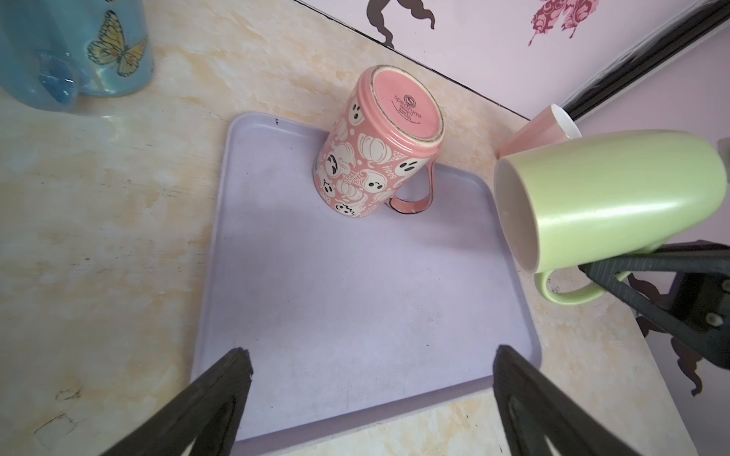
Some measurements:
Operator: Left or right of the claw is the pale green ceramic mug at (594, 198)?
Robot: For the pale green ceramic mug at (594, 198), it's right.
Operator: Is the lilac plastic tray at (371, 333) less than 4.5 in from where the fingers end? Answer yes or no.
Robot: No.
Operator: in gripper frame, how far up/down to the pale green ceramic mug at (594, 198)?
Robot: The up/down offset of the pale green ceramic mug at (594, 198) from the tool axis, in gripper coordinates, is 2.7 cm up.
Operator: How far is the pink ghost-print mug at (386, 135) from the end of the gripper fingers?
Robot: The fingertips are 14.3 cm from the pink ghost-print mug at (386, 135).
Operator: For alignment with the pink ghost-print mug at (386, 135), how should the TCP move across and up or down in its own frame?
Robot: Aligning the claw with the pink ghost-print mug at (386, 135) in the tool frame takes 1.4 cm right and 5.4 cm up.
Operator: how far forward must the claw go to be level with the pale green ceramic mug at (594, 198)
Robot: 8.3 cm from the fingertips.
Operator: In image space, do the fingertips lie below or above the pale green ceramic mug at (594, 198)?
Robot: The fingertips appear below the pale green ceramic mug at (594, 198) in the frame.
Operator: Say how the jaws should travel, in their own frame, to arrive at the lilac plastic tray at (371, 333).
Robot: The TCP reaches the lilac plastic tray at (371, 333) after a tool-frame translation of 0.3 cm right, 10.8 cm down and 10.4 cm forward.
